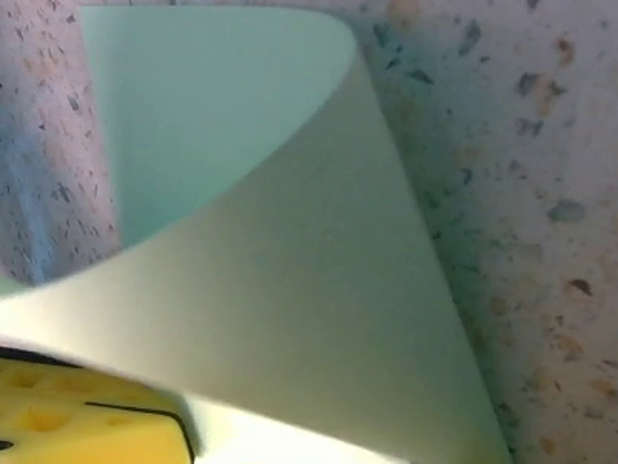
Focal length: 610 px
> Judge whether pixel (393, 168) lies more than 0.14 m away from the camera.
no
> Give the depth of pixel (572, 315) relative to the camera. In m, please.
about 0.064 m
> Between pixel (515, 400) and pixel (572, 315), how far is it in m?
about 0.015 m
